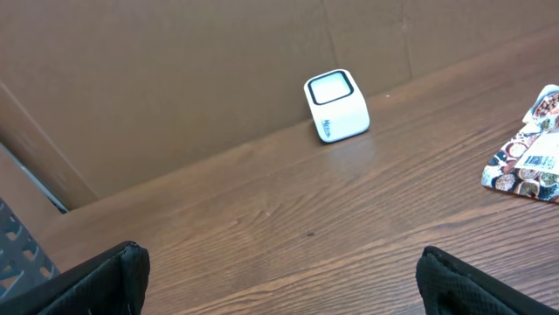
Of point (x=263, y=194) and point (x=327, y=232), the one in front from the camera's view is point (x=327, y=232).
The distance between the camera and point (x=185, y=42) comes out to 21.1 inches.
The range offset of point (x=376, y=160) beyond point (x=17, y=222) is 7.0 inches.
Of point (x=281, y=296) and point (x=71, y=139), the lower depth value goes to point (x=281, y=296).
